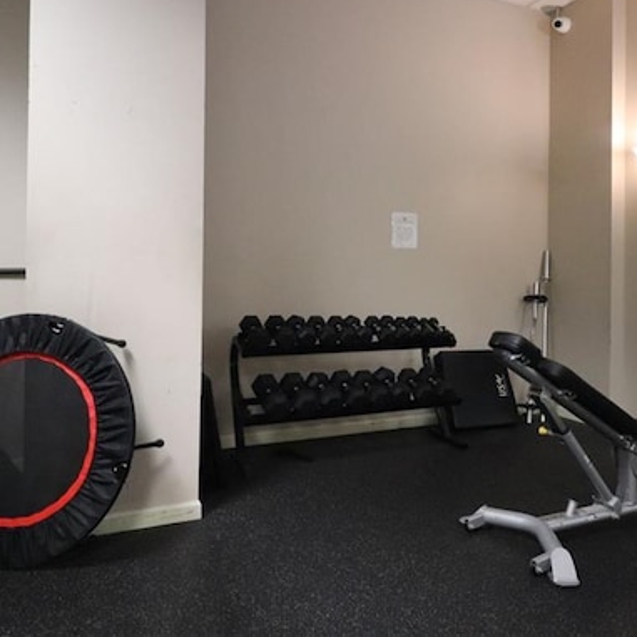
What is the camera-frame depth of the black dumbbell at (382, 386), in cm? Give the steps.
Edges: (385, 367), (379, 409)
Real size across the line of sight ~ 25.8 cm
Size in the image = sqrt((385 - 379)**2 + (409 - 367)**2) = 42 px
Focal length ~ 530 px
Depth = focal length * real size / size in the image = 530 * 25.8 / 42 = 325.6 cm
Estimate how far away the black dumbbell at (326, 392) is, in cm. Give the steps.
Edges: (323, 371), (323, 414)
Real size across the line of sight ~ 24.7 cm
Size in the image = 414 - 371 = 43 px
Depth = focal length * real size / size in the image = 530 * 24.7 / 43 = 304.4 cm
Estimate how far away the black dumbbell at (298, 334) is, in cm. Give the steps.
Edges: (279, 332), (322, 332)
Real size across the line of sight ~ 25.7 cm
Size in the image = 322 - 279 = 43 px
Depth = focal length * real size / size in the image = 530 * 25.7 / 43 = 316.8 cm
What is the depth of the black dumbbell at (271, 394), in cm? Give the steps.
Edges: (261, 374), (280, 420)
Real size across the line of sight ~ 28.0 cm
Size in the image = sqrt((280 - 261)**2 + (420 - 374)**2) = 50 px
Depth = focal length * real size / size in the image = 530 * 28.0 / 50 = 296.8 cm
